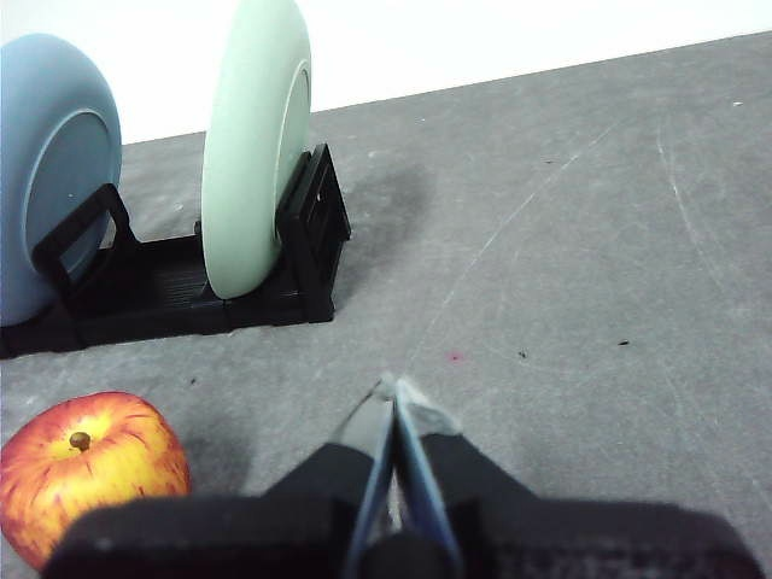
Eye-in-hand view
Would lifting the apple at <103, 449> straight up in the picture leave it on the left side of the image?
yes
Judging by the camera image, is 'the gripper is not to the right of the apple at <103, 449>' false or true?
false
